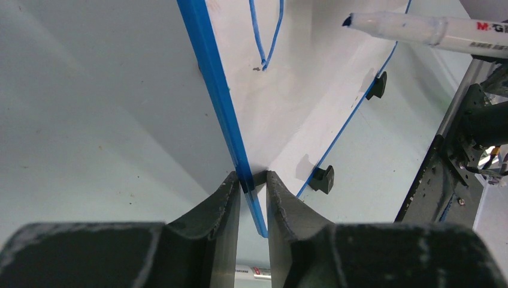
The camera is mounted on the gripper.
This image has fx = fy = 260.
<question>Would a gripper nudging the marker at (475, 37) straight to the image's vertical midline push it left or right?</question>
<answer>Left</answer>
<question>Where would you grab the marker at (475, 37), its right or left side, to pull it out toward the nearest side edge of the image?</question>
<answer>Right</answer>
